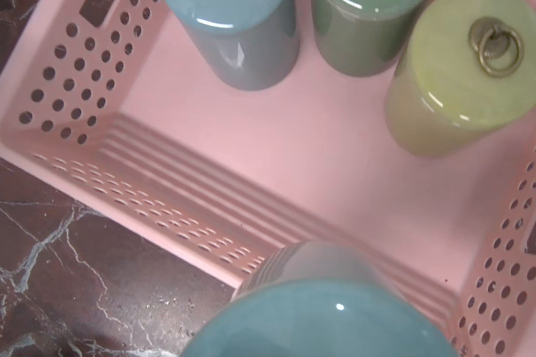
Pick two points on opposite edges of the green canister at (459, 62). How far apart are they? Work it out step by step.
Actual size ≈ 7.4 cm
Edge pixels: (429, 5), (494, 129)
Size in the image = √((494 − 429)² + (129 − 5)²) = 140 px
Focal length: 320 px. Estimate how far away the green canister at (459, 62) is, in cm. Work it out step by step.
Distance = focal length × actual size ÷ size in the image = 320 × 7.4 ÷ 140 = 16.9 cm
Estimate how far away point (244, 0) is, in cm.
18.0
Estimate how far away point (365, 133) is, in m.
0.265
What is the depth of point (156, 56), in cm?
27.2
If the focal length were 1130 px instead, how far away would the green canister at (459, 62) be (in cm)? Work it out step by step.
Distance = focal length × actual size ÷ size in the image = 1130 × 7.4 ÷ 140 = 59.7 cm
